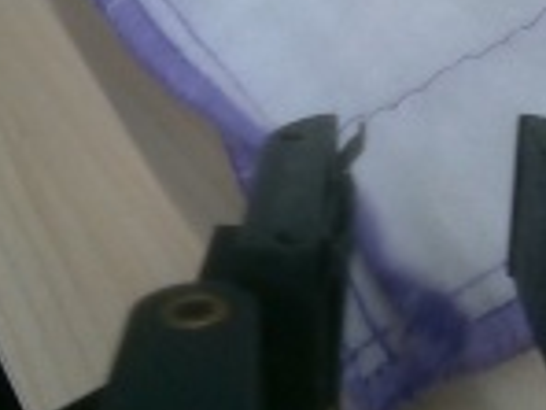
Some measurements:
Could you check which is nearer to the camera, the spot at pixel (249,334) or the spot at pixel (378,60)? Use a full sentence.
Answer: Looking at the spot at pixel (249,334) and the spot at pixel (378,60), the camera sits closer to the spot at pixel (249,334).
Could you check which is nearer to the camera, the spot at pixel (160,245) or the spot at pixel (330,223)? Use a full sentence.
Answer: Looking at the spot at pixel (160,245) and the spot at pixel (330,223), the camera sits closer to the spot at pixel (330,223).
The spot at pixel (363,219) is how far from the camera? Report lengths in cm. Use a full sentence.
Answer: The distance between the camera and the spot at pixel (363,219) comes out to 14.1 cm.
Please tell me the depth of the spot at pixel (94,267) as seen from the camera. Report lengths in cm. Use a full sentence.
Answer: The spot at pixel (94,267) lies at roughly 14.6 cm from the camera.
